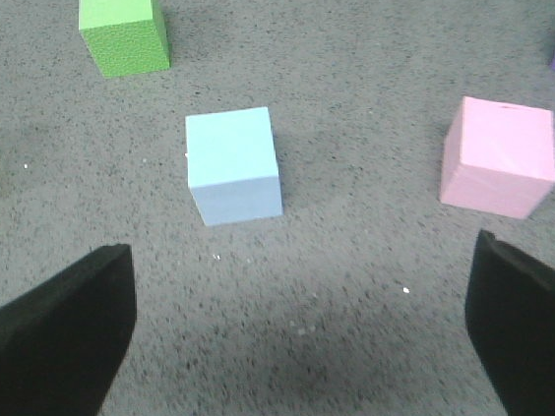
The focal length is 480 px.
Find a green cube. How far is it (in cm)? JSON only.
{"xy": [121, 22], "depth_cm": 40.0}
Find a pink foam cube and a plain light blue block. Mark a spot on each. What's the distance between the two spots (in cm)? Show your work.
Pink foam cube: pixel (500, 166), depth ≈ 32.3 cm
Plain light blue block: pixel (231, 154), depth ≈ 32.9 cm
Difference across the image ≈ 18.0 cm
Depth difference = 32.9 - 32.3 = 0.6 cm
Distance = √(difference across the image² + depth difference²) = √(18.0² + 0.6²) = 18.0 cm
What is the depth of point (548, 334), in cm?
7.7
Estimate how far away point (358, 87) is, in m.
0.439
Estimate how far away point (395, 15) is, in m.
0.488
